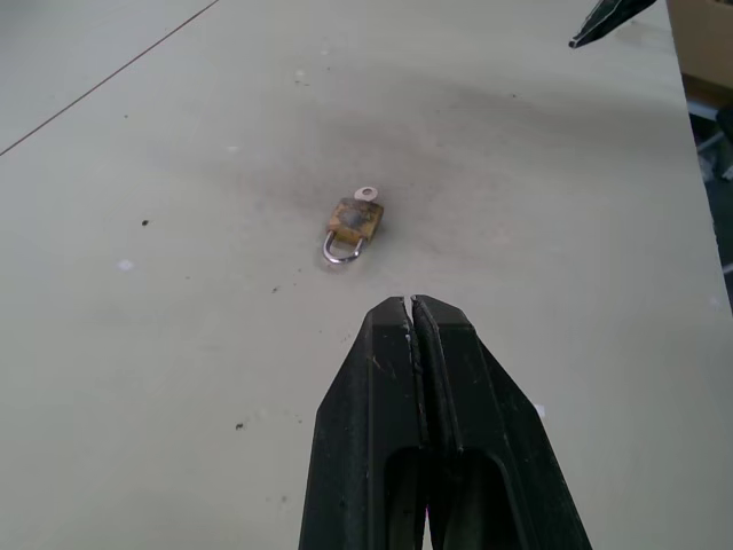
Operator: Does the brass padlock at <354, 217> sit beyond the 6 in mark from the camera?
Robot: Yes.
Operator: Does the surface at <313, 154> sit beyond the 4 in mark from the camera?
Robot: Yes.
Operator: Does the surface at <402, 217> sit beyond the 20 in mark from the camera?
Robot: No.
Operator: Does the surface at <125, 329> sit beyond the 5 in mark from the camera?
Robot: Yes.
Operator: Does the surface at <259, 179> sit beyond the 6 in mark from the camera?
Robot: Yes.
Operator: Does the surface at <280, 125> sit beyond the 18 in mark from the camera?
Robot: No.
